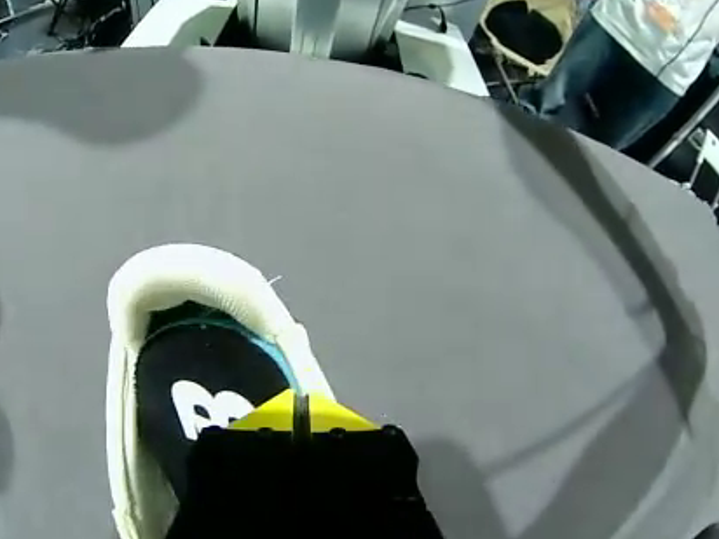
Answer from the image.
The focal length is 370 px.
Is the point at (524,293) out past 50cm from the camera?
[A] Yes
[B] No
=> [B] No
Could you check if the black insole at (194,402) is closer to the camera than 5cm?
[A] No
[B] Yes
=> [A] No
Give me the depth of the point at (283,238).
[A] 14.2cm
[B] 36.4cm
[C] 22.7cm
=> [C] 22.7cm
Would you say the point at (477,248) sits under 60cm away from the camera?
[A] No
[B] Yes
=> [B] Yes
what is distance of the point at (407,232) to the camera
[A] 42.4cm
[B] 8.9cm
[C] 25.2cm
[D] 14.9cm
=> [C] 25.2cm
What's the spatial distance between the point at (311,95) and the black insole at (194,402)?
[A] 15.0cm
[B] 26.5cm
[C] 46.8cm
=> [B] 26.5cm
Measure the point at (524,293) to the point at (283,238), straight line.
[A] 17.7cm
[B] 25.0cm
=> [A] 17.7cm
